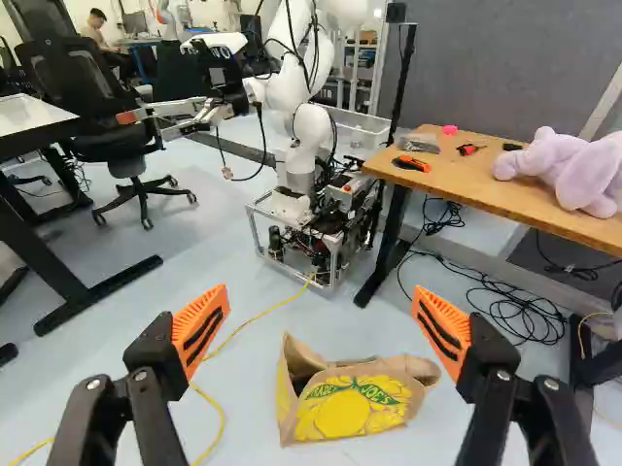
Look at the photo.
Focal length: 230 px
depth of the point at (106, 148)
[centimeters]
135.5 centimeters.
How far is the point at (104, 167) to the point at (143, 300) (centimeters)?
205.8 centimeters.
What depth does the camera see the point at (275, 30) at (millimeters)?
589 millimeters.
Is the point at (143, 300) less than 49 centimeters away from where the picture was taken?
No.
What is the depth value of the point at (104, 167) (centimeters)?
233.3 centimeters.
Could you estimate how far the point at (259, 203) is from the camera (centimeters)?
112.8 centimeters.
